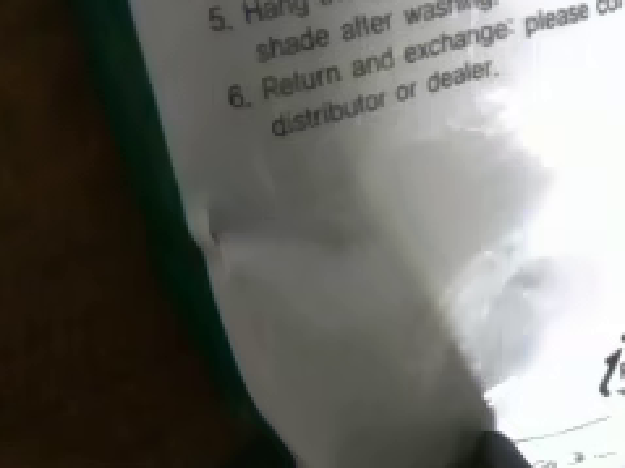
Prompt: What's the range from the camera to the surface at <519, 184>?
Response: roughly 8.7 cm

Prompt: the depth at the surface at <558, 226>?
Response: roughly 9.0 cm

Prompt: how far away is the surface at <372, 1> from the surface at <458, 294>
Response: roughly 3.1 cm

